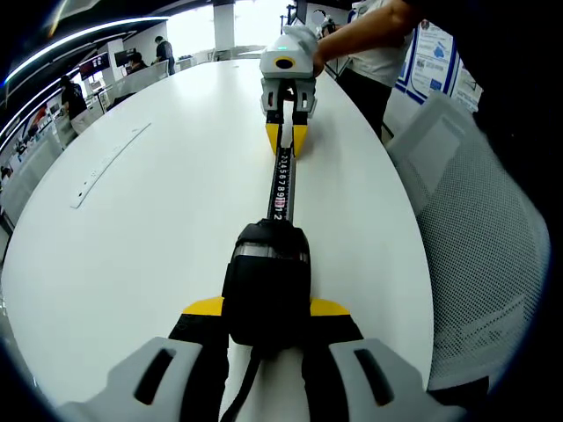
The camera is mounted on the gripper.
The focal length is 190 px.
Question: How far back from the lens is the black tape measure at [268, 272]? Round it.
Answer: 8 centimetres.

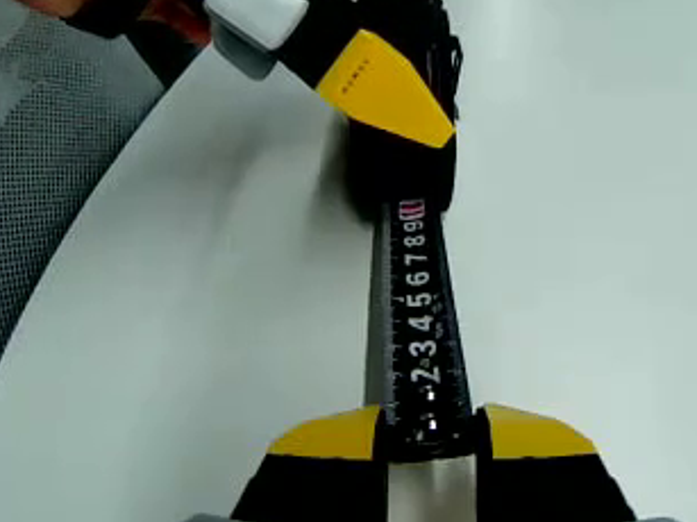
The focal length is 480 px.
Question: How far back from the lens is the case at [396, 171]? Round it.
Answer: 19 centimetres.

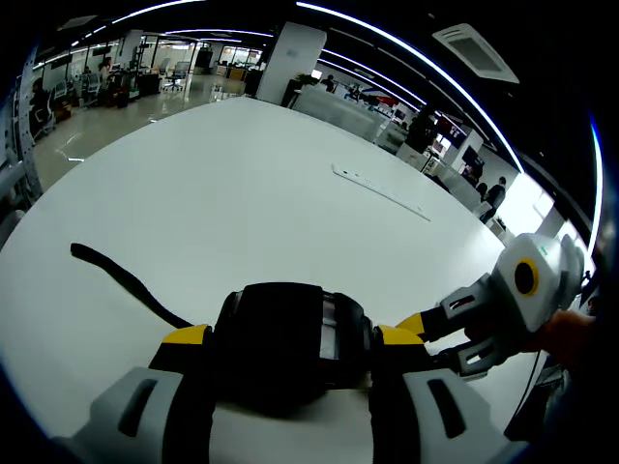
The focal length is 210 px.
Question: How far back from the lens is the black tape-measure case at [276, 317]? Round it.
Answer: 8 centimetres.

